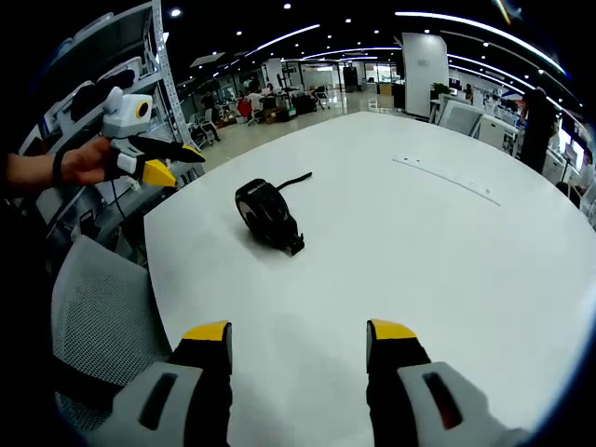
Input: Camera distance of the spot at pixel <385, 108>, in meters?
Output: 4.10 meters
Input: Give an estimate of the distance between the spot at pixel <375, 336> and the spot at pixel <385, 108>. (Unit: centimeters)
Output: 559 centimeters
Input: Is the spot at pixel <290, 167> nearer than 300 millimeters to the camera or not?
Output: nope
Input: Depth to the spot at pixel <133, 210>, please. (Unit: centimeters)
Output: 77 centimeters
